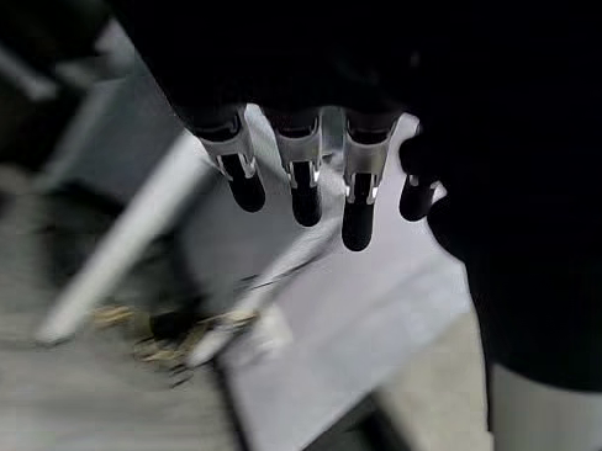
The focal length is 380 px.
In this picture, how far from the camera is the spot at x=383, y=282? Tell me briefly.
Roughly 0.90 metres.
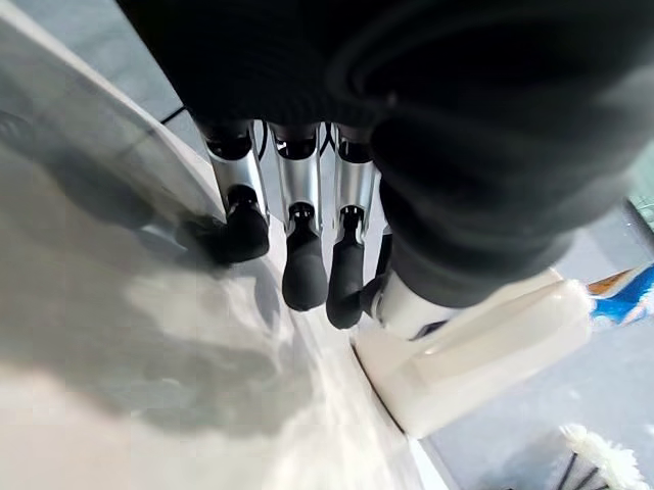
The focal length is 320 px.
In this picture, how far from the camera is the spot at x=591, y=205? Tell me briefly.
Roughly 0.05 metres.
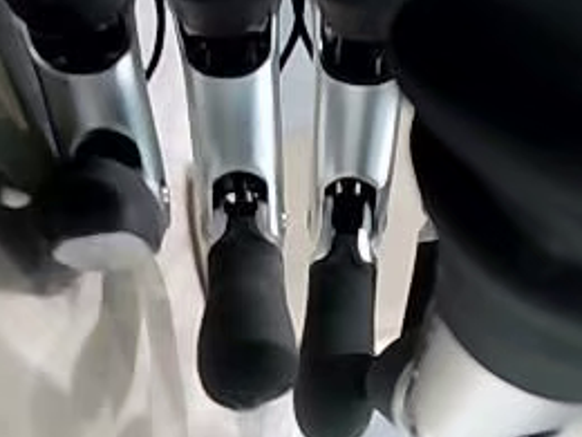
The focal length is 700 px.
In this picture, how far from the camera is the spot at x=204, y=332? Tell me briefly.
Roughly 0.13 metres.
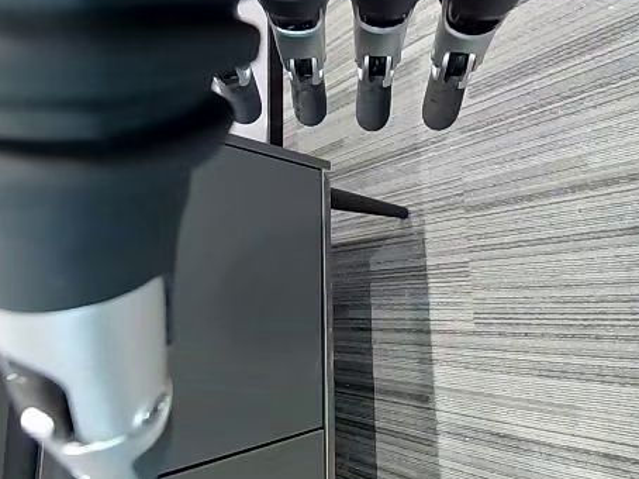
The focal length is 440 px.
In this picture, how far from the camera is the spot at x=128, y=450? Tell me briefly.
Roughly 0.08 metres.
